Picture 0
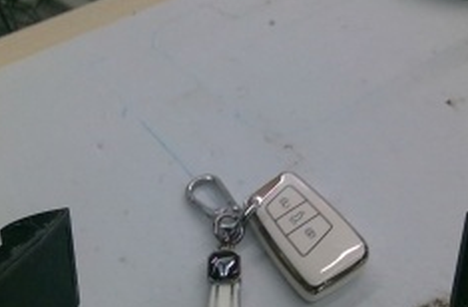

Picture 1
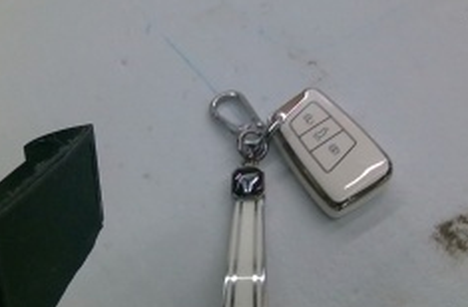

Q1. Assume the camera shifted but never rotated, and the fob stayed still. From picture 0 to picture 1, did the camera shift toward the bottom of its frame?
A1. Yes.

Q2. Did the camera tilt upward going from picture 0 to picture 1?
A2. No.

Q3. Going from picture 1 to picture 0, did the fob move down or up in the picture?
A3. Down.

